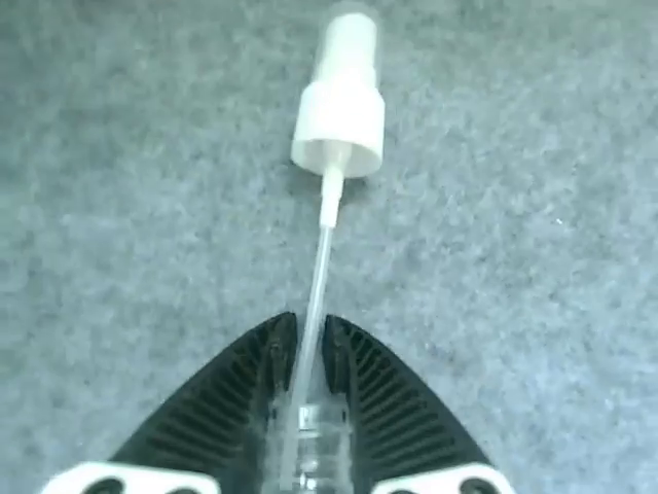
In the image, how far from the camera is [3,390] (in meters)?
0.154

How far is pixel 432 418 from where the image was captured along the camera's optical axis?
0.302ft

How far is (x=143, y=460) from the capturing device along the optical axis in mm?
79

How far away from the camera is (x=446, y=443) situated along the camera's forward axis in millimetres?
87

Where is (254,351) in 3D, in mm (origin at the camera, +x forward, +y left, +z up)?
(111, 21, -25)

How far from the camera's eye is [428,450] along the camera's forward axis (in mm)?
85

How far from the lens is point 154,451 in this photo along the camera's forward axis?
3.18 inches

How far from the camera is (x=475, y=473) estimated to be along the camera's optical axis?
0.260 feet

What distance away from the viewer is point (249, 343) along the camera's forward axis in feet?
0.366

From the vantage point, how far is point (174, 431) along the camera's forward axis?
8.6 cm
